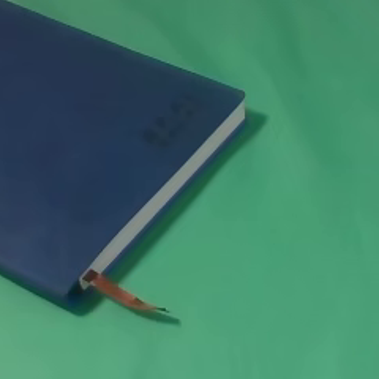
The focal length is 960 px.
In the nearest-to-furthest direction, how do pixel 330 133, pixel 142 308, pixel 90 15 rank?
pixel 142 308, pixel 330 133, pixel 90 15

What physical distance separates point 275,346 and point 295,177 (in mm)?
106

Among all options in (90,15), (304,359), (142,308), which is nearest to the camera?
(304,359)

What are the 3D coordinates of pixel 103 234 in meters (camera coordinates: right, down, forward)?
(-0.042, 0.022, 0.468)

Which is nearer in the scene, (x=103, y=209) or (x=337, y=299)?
(x=337, y=299)

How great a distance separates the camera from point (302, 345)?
0.427m

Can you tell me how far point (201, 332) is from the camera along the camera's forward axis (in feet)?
1.441

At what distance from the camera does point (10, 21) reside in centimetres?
60.2

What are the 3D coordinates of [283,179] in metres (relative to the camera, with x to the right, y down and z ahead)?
(0.049, -0.005, 0.501)

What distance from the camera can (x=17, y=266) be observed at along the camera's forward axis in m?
0.464

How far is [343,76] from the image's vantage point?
21.73 inches

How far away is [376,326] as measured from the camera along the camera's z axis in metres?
0.429

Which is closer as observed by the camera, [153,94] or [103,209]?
[103,209]

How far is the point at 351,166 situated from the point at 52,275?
0.540 ft

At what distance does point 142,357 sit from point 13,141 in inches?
6.11

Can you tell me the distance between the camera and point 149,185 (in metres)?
0.486

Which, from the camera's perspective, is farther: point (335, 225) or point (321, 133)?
point (321, 133)

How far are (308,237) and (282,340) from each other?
6.2cm

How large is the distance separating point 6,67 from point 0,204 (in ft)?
0.367

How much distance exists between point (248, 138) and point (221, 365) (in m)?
0.147

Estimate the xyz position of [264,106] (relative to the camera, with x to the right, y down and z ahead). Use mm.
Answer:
(42, -47, 542)

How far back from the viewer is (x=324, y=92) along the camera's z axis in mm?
544

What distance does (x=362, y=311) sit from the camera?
1.429ft
